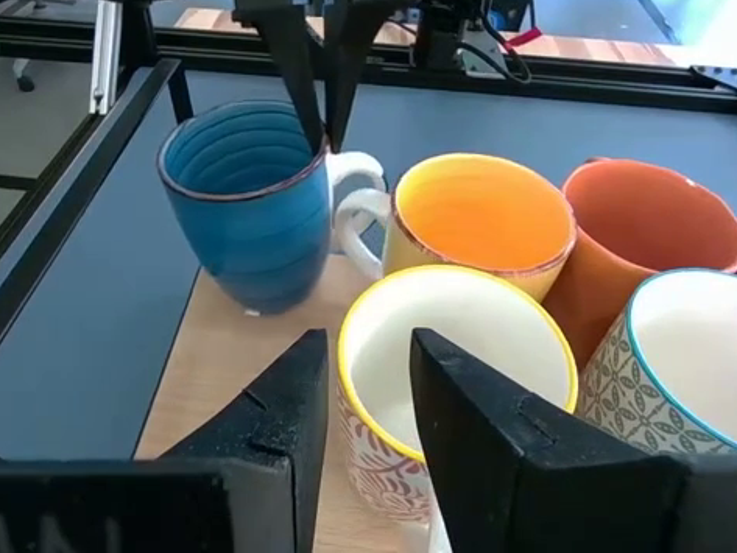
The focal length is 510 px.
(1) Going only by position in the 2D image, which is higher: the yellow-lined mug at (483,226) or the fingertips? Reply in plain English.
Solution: The yellow-lined mug at (483,226) is higher in the 2D image.
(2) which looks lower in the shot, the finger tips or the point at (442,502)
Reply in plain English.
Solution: In the shot, the point at (442,502) appears lower than the finger tips.
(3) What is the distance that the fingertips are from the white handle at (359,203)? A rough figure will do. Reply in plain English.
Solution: About 18 cm straight-line.
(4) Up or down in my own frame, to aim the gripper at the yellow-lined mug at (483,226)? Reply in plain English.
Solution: The gripper should go down.
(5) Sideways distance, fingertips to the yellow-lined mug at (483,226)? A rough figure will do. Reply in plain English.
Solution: 7 cm to the right.
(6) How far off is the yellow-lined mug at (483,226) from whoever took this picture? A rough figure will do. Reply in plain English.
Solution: About 28 cm from the camera.
